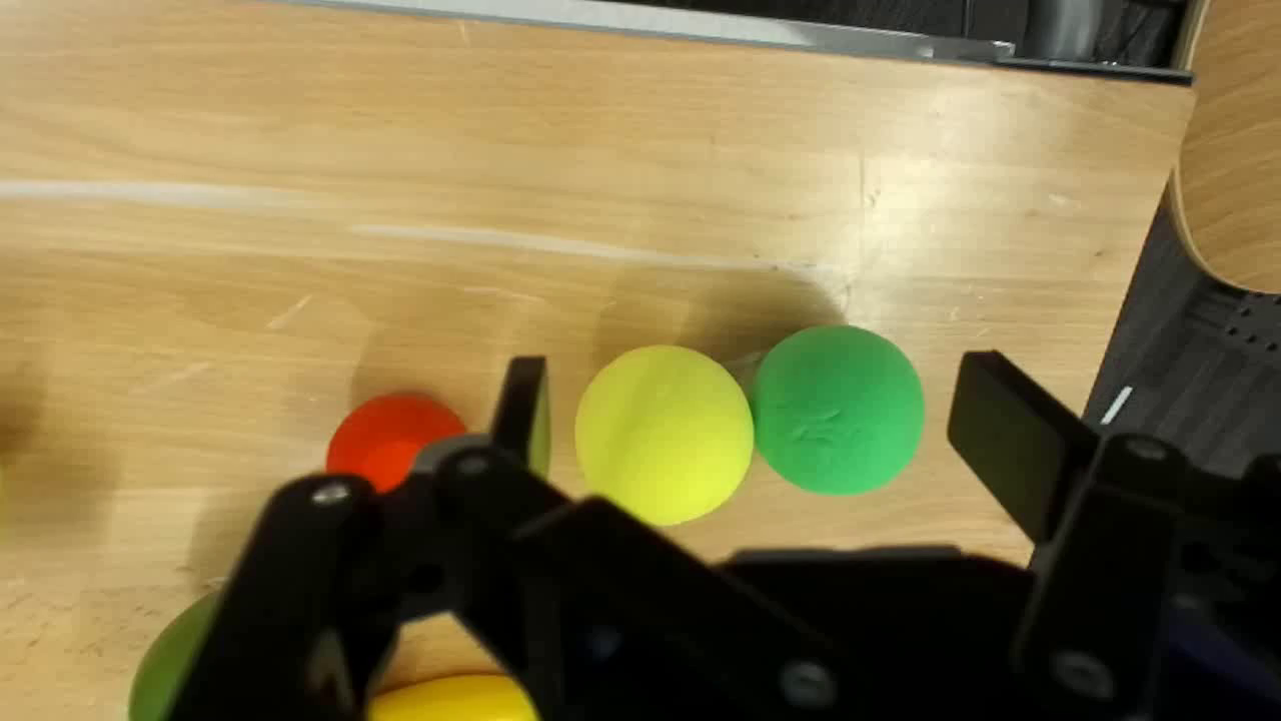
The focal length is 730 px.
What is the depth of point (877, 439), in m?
0.24
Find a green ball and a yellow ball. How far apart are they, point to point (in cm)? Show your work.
Green ball: pixel (840, 411), depth ≈ 23.8 cm
Yellow ball: pixel (666, 436), depth ≈ 23.4 cm
Gap across the image ≈ 5.7 cm
Depth gap = 23.8 - 23.4 = 0.4 cm
Distance = √(gap across the image² + depth gap²) = √(5.7² + 0.4²) = 5.7 cm
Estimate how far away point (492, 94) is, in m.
0.24
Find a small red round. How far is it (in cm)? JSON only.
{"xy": [392, 436], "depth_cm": 23.4}
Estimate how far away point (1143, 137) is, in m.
0.28
